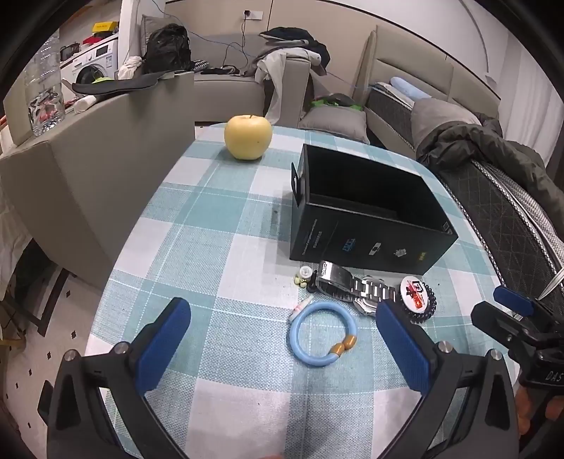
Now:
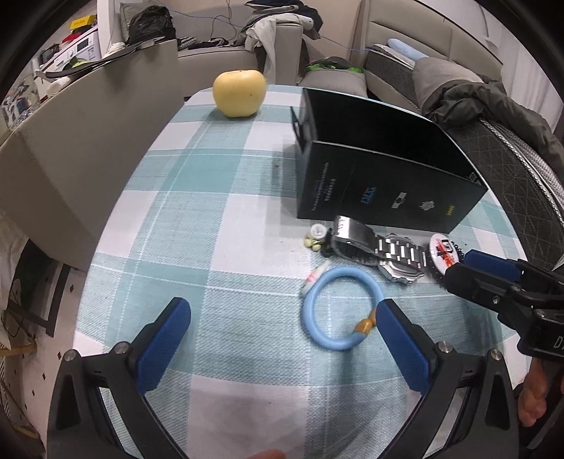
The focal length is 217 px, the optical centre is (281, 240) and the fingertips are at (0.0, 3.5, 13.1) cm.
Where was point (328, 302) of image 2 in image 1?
[310, 328]
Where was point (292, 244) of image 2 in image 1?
[284, 281]
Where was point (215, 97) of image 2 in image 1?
[226, 139]
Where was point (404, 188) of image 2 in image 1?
[379, 239]
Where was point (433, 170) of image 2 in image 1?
[406, 225]
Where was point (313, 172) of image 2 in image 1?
[305, 227]
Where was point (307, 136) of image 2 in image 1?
[303, 190]
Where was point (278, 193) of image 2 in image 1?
[275, 237]
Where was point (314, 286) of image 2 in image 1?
[299, 314]
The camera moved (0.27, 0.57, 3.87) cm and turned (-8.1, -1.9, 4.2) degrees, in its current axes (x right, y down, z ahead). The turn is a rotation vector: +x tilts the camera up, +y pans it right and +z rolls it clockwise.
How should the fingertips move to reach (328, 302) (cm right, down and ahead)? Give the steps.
Match in image 1: (310, 328)
Lens distortion: too large to triangulate
Depth by eye ≈ 13.8 cm
Right of the camera ≈ 3.1 cm
Down from the camera ≈ 4.1 cm
From the fingertips = (right, down, depth) − fingertips = (3.1, 4.1, 13.8) − (0.0, 3.5, 13.1) = (3.1, 0.6, 0.7) cm
Between the fingers? maybe
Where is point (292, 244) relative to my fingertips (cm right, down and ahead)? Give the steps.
Match in image 1: (284, 281)
Lens distortion: small
With the camera's turn undone = (284, 281) rotated by (8.1, 1.9, -4.2) degrees = (293, 249)
Disparity in y = 249 − 244 = 5 px, too small to triangulate
Depth by eye ≈ 16.1 cm
Right of the camera = (x − centre x) × depth ÷ focal length = (292 − 281) × 16.1 ÷ 217 = 0.8 cm
Down from the camera = (y − centre y) × depth ÷ focal length = (244 − 240) × 16.1 ÷ 217 = 0.3 cm
From the fingertips = (right, down, depth) − fingertips = (0.8, 0.3, 16.1) − (0.0, 3.5, 13.1) = (0.8, -3.2, 3.0) cm
Between the fingers? no
